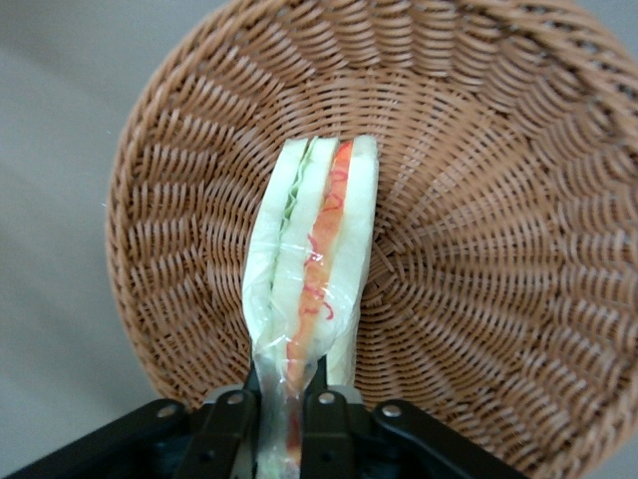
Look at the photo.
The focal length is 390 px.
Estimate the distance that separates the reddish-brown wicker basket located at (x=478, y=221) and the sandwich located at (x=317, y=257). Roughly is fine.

11 centimeters

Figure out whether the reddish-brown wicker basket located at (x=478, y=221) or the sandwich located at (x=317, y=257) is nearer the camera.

the sandwich

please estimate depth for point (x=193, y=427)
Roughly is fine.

11 centimeters

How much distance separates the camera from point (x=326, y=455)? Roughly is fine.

9 centimeters

